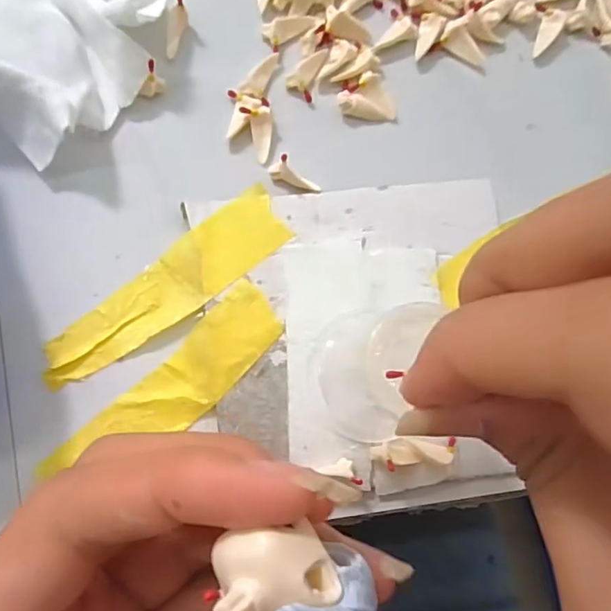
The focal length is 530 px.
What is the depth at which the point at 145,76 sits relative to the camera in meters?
0.164

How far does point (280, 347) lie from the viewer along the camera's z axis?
0.157m

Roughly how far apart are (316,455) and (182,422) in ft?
0.131

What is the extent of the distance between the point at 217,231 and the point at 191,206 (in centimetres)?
1.1

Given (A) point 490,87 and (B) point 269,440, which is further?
(A) point 490,87

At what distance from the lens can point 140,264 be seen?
0.157 m

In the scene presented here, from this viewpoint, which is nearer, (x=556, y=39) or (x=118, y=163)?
(x=118, y=163)

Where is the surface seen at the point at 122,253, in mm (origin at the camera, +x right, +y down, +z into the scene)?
(-56, -15, 157)

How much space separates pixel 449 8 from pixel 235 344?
0.128m

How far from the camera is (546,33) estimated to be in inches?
7.89

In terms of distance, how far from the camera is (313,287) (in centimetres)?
16.1

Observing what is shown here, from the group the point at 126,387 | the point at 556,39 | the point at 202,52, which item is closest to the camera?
the point at 126,387

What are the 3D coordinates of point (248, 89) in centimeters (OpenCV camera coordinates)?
(-2.0, -6.5, 17.5)

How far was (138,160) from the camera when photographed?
6.46 inches

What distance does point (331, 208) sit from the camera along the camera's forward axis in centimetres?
17.2

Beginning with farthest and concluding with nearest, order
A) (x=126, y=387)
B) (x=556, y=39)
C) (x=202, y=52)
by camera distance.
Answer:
(x=556, y=39), (x=202, y=52), (x=126, y=387)

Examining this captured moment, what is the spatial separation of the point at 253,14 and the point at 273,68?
20mm

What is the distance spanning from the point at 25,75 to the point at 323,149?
0.089 meters

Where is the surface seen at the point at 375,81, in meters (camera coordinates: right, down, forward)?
(0.018, -0.066, 0.182)

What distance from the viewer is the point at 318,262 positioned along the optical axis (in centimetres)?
16.3

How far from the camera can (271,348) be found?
156mm

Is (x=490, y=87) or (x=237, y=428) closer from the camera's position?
(x=237, y=428)
